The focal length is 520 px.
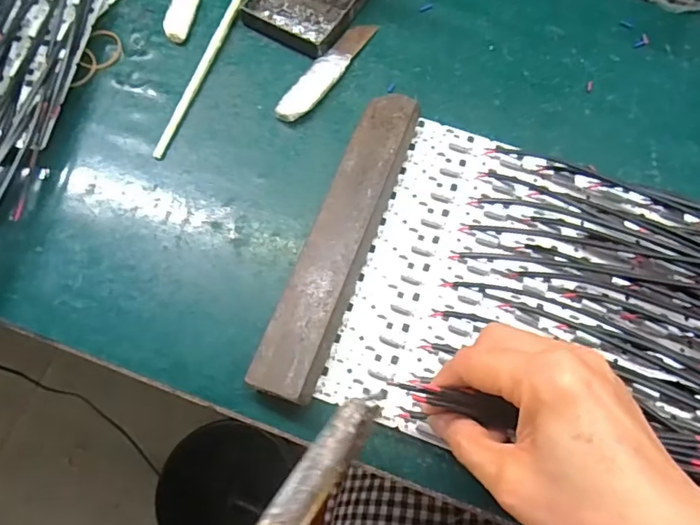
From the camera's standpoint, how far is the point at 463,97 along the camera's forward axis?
1.191 feet

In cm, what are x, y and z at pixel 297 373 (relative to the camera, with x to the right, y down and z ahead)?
(-2.7, 5.7, 27.0)

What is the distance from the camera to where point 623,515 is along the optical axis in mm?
187

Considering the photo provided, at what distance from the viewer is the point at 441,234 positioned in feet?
1.059

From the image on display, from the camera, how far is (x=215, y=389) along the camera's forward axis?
0.289 metres

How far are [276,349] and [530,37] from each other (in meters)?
0.293

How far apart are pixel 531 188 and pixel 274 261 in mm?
170

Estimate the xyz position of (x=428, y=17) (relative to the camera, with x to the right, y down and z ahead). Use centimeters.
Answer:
(5.9, -18.4, 38.4)

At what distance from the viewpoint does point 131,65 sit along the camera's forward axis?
0.367m

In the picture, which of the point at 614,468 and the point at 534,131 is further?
the point at 534,131

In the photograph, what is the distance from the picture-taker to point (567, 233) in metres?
0.322

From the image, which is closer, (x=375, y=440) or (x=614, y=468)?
(x=614, y=468)

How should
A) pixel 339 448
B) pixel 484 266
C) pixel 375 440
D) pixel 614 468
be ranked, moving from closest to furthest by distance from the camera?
pixel 614 468 < pixel 339 448 < pixel 375 440 < pixel 484 266

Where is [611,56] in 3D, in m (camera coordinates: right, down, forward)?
(0.193, -0.152, 0.378)

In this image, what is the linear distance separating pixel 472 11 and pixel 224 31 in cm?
18.5

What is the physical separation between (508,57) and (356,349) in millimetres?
240

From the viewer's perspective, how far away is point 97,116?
350 millimetres

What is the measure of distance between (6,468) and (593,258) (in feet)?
3.287

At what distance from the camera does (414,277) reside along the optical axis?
313 millimetres

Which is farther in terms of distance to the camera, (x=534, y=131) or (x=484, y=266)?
(x=534, y=131)

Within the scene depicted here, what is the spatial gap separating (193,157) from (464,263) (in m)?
0.187

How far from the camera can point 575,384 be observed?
20.3 cm

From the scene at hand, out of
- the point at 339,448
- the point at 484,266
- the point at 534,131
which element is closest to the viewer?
the point at 339,448
